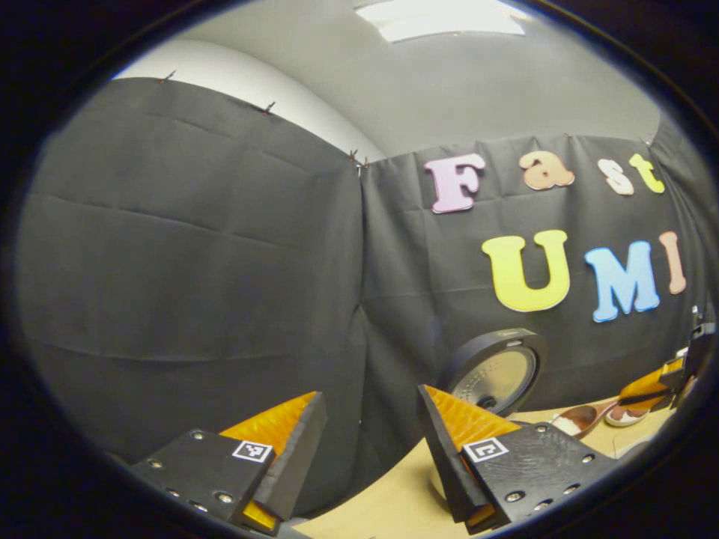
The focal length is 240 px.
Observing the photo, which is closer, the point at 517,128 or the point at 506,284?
the point at 506,284

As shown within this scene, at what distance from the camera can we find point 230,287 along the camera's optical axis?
62.3 centimetres

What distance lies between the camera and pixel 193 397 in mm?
433

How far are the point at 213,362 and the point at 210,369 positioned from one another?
2.5cm

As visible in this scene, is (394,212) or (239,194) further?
(394,212)

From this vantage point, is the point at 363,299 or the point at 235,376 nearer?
the point at 235,376

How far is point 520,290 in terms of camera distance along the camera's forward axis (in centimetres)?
74.6

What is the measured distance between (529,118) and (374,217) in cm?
235.5

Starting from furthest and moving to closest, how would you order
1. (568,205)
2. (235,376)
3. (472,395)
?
1. (568,205)
2. (235,376)
3. (472,395)

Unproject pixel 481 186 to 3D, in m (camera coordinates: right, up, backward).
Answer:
(0.567, 0.446, -0.948)

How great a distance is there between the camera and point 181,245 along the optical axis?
51.7 cm

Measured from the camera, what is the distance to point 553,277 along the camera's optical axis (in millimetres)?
679

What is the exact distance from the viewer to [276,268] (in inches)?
30.51

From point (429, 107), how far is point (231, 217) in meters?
2.45

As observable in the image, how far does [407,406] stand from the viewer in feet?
2.82

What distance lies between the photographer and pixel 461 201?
988 millimetres

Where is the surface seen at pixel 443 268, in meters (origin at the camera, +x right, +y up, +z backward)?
(0.351, 0.006, -0.953)

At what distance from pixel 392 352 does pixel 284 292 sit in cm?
54.0

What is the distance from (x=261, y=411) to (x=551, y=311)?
3.494 feet

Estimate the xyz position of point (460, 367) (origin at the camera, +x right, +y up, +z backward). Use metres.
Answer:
(0.167, -0.185, -0.341)

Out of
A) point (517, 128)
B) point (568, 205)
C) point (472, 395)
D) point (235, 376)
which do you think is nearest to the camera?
point (472, 395)

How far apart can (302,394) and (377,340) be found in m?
0.43

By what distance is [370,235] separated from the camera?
1.17 metres
